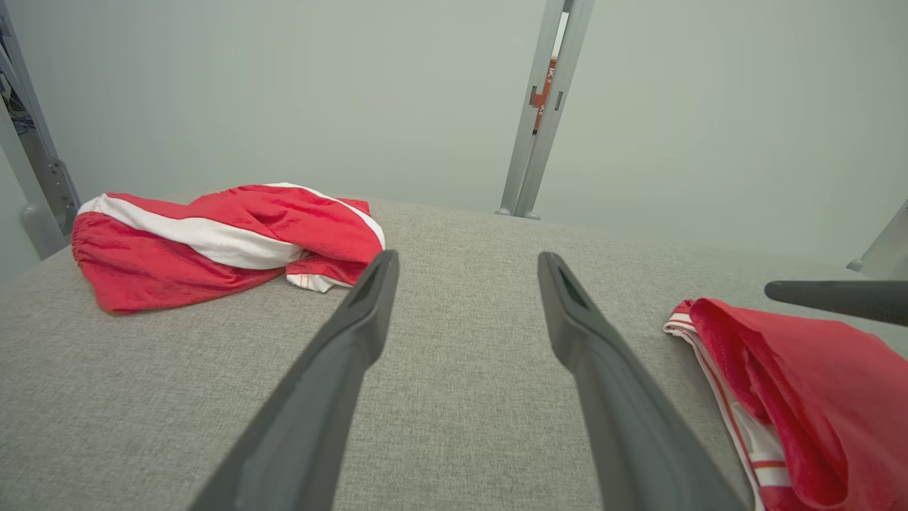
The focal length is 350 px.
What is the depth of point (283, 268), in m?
0.280
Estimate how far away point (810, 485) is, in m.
0.161
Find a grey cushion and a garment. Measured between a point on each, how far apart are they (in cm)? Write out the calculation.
Grey cushion: at (133, 391), depth ≈ 18.9 cm
Garment: at (165, 254), depth ≈ 24.5 cm
Gap in the image plane ≈ 8.1 cm
Depth gap = 24.5 - 18.9 = 5.6 cm
Distance = √(gap in the image plane² + depth gap²) = √(8.1² + 5.6²) = 9.8 cm
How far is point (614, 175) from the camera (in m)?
0.746
